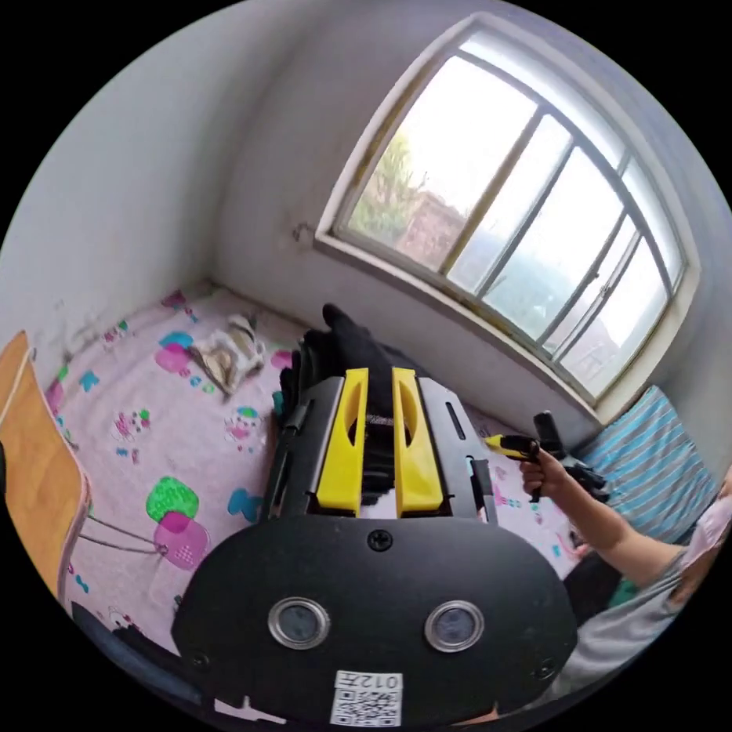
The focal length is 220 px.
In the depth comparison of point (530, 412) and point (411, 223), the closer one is point (411, 223).
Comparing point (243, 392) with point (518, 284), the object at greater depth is point (518, 284).
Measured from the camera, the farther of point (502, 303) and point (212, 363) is point (502, 303).
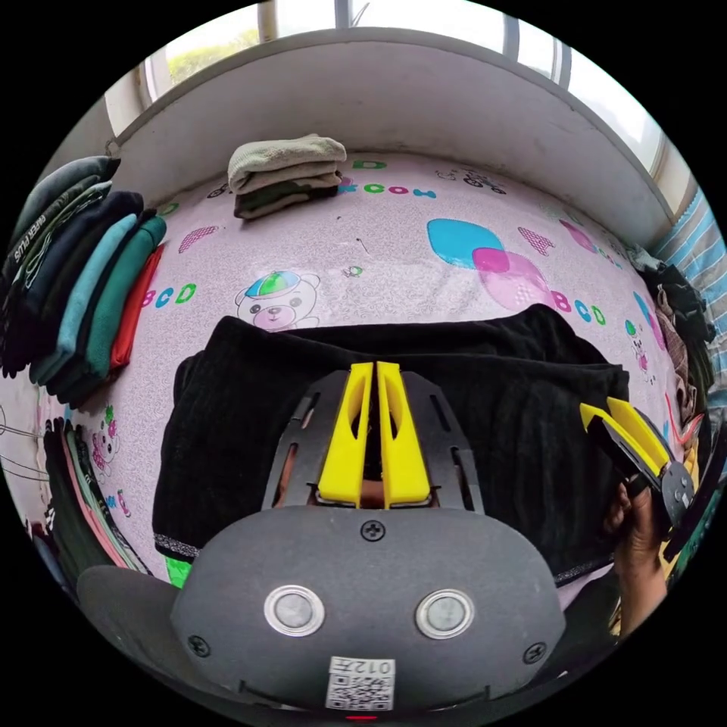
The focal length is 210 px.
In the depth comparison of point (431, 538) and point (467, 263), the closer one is point (431, 538).
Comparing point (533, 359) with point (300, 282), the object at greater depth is point (300, 282).
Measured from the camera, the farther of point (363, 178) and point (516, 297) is point (363, 178).
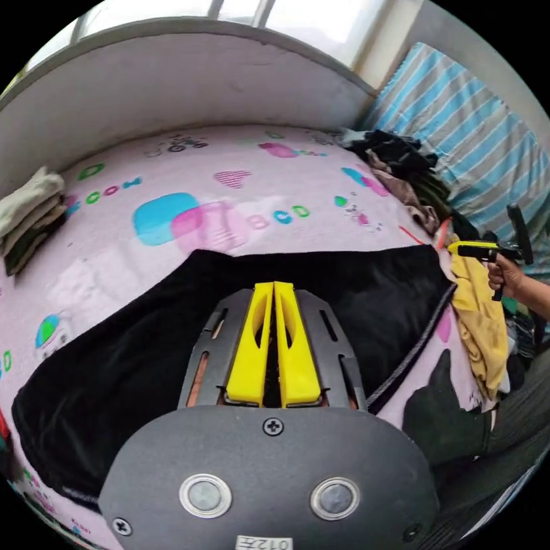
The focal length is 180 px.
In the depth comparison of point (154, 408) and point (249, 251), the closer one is point (154, 408).
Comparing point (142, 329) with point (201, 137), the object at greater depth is point (201, 137).
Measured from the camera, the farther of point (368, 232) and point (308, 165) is point (308, 165).
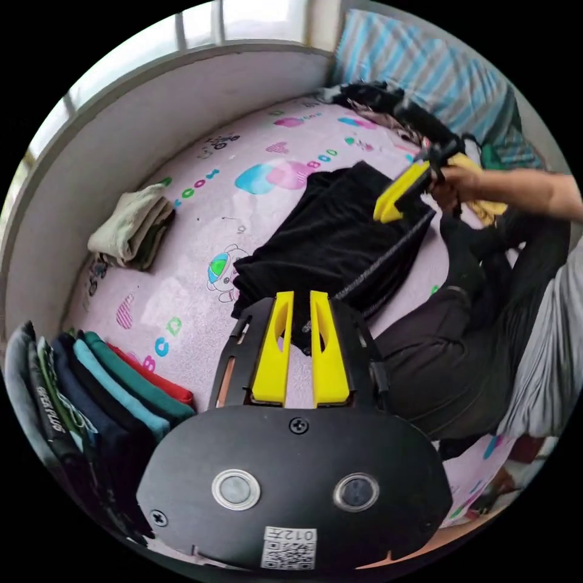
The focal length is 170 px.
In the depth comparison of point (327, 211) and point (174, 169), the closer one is point (327, 211).
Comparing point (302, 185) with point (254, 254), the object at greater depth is point (302, 185).
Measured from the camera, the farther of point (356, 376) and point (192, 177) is point (192, 177).
